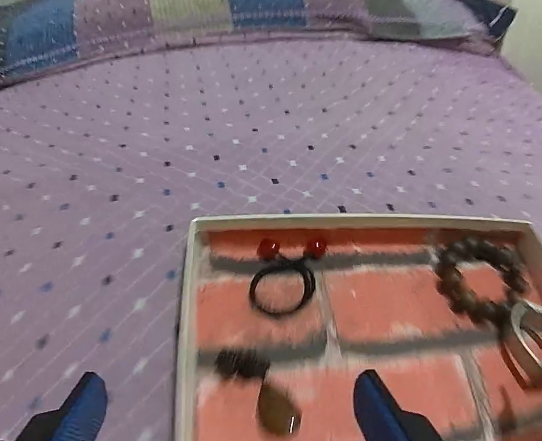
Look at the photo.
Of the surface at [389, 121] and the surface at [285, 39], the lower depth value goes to the surface at [389, 121].
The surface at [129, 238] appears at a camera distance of thirty-one centimetres.
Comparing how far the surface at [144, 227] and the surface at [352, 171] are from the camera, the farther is the surface at [352, 171].
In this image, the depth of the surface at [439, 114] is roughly fifty-five centimetres.
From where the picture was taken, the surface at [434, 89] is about sixty-three centimetres away.
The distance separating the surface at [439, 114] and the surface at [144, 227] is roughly forty-eight centimetres.
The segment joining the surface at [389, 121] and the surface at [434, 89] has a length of twenty-one centimetres.
